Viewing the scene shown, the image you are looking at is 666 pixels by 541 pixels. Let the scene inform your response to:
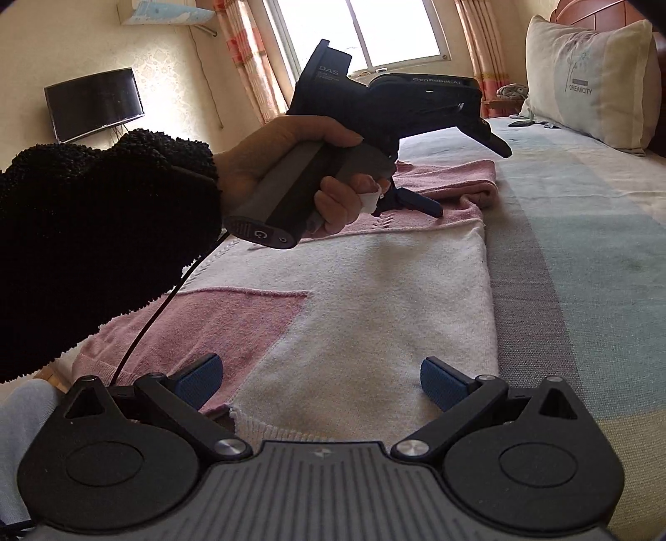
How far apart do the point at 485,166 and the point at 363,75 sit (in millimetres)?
2430

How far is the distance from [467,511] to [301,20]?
3215 millimetres

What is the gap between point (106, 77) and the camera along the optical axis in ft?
4.460

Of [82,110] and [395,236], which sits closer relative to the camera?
[395,236]

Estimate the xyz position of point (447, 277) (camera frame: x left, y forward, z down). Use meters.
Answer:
(-0.093, 0.219, -0.007)

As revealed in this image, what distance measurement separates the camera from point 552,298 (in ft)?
0.550

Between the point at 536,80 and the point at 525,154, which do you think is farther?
the point at 536,80

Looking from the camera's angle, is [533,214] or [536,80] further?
[536,80]

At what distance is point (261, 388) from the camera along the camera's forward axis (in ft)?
0.589

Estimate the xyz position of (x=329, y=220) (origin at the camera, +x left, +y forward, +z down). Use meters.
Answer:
(-0.005, 0.198, -0.043)

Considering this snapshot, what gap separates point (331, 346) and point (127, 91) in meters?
2.377

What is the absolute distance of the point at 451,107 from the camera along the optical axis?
0.594 ft

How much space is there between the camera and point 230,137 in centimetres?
265.3

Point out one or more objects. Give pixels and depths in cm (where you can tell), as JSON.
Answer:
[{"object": "window", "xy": [396, 29]}, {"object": "sweater", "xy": [374, 291], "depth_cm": 23.4}, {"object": "wall TV", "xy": [94, 104], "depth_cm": 133.4}, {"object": "cable", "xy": [143, 330]}]

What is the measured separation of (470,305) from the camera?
0.601 feet

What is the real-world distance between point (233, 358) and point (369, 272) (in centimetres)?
12.9

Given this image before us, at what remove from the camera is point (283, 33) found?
85.22 inches

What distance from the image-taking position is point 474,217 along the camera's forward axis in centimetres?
26.9
